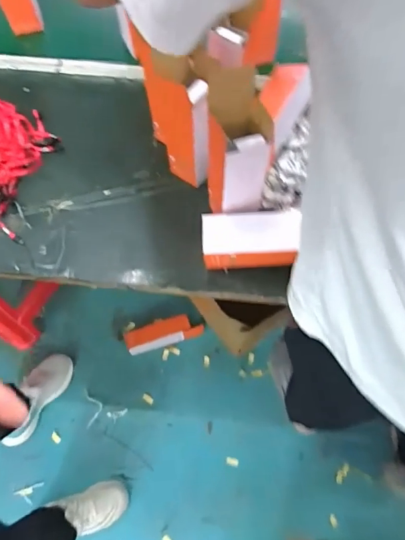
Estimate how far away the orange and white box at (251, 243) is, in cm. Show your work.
Opposite edges: (201, 242), (299, 237)
Actual span: about 14.7 cm
Span in the image = sqrt((299 - 201)^2 + (242 - 237)^2) = 98 px
Focal length: about 420 px
Distance = focal length * actual span / span in the image = 420 * 14.7 / 98 = 63.0 cm
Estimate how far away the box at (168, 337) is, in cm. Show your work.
Opposite edges: (126, 348), (202, 324)
Actual span: about 26.0 cm
Span in the image = sqrt((202 - 126)^2 + (348 - 324)^2) = 80 px
Distance = focal length * actual span / span in the image = 420 * 26.0 / 80 = 136.5 cm
